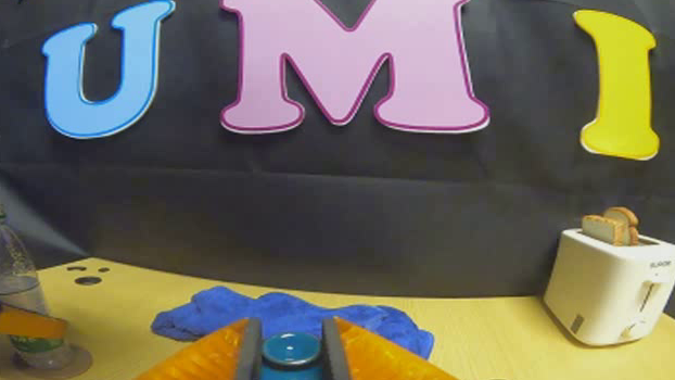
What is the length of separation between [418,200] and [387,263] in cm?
12.7

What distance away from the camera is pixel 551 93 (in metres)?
0.43

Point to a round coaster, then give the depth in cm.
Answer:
(59, 363), 23.4 cm

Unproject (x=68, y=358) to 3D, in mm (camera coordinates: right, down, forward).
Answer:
(-292, 218, 254)

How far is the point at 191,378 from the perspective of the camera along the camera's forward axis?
3.27 inches

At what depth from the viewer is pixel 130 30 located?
0.49 meters

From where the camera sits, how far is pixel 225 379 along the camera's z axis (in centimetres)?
8.6

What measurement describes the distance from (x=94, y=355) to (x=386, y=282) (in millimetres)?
453

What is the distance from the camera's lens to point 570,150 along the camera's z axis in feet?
1.46

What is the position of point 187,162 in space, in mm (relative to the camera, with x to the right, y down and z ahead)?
(-249, -54, 534)

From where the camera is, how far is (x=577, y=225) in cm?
46.6

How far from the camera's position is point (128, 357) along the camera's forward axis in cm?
30.7

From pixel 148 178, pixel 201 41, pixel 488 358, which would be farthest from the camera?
pixel 148 178

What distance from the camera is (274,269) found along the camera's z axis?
57.4 cm

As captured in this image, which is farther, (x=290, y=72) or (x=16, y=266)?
(x=290, y=72)

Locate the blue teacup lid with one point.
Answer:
(290, 372)

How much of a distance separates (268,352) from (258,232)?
0.45m

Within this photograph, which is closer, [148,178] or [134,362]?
[134,362]

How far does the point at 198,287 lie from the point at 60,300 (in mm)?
264
